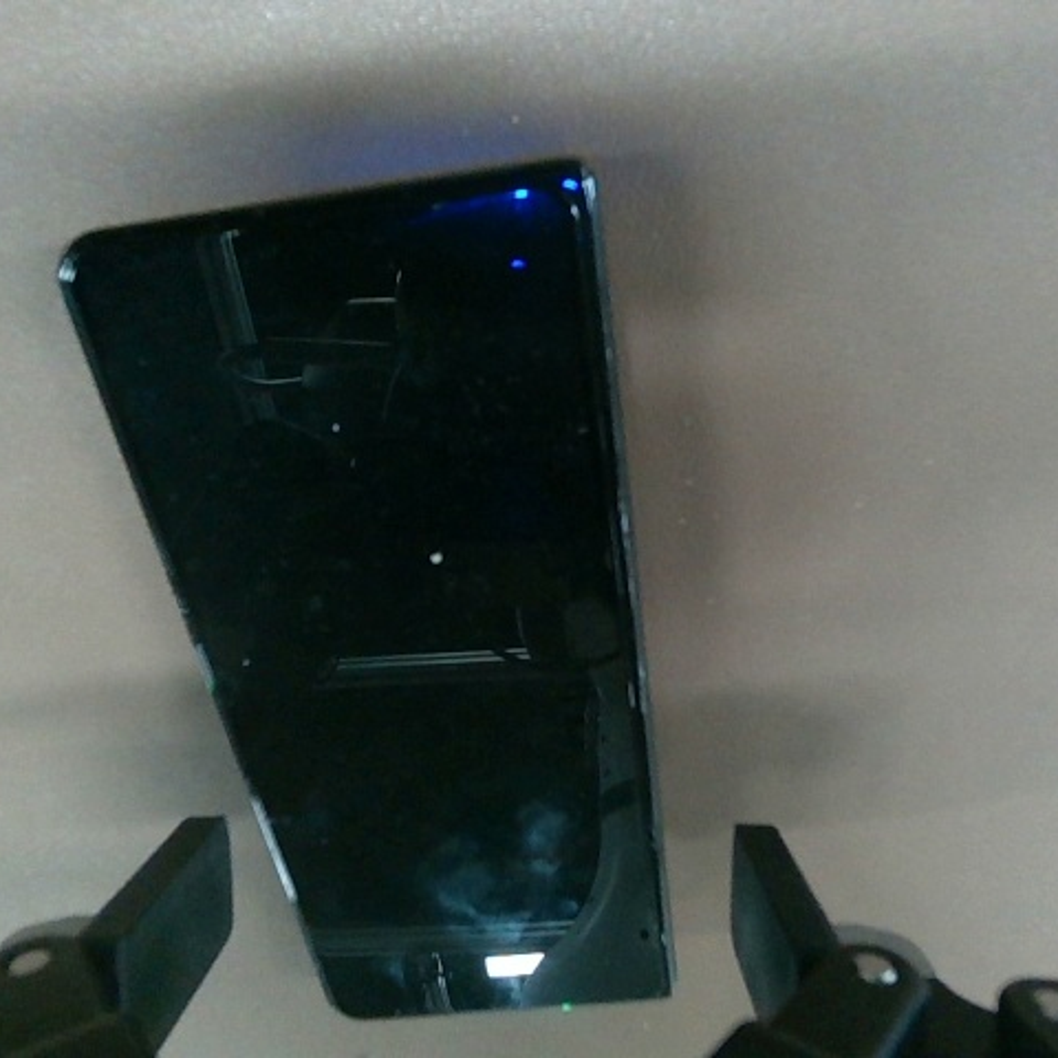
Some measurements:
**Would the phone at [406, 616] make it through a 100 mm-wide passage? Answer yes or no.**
yes

